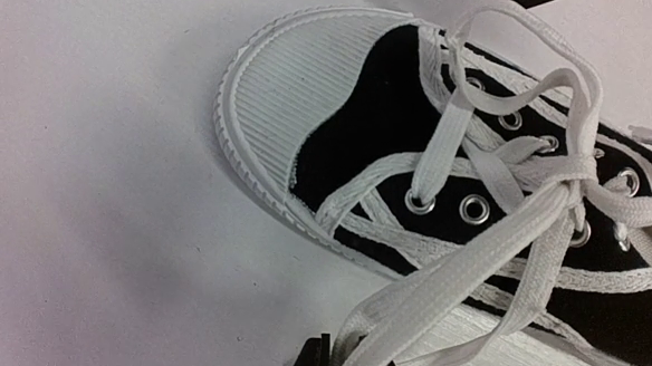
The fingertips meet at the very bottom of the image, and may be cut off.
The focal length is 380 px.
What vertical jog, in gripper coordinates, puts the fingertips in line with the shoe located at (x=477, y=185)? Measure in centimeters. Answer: up by 3.5 cm
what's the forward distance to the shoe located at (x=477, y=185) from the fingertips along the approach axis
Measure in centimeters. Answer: 2.8 cm
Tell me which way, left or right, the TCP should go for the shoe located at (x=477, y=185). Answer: right
